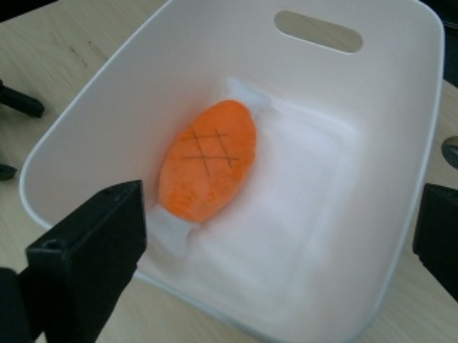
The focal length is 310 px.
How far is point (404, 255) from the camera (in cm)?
28.4
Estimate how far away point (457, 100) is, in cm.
37.8
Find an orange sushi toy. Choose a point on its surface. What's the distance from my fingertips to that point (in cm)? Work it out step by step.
Where the fingertips would meet: pixel (272, 195), depth ≈ 11.2 cm
Orange sushi toy: pixel (208, 159), depth ≈ 26.9 cm
Forward = object depth − fingertip depth = 26.9 − 11.2 = 15.7 cm
Right of the fingertips ≈ -4.3 cm
Down from the fingertips ≈ -1.9 cm
Total distance = √(forward² + right² + down²) = √(15.7² + (-4.3)² + (-1.9)²) = 16.4 cm
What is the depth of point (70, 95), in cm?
37.5
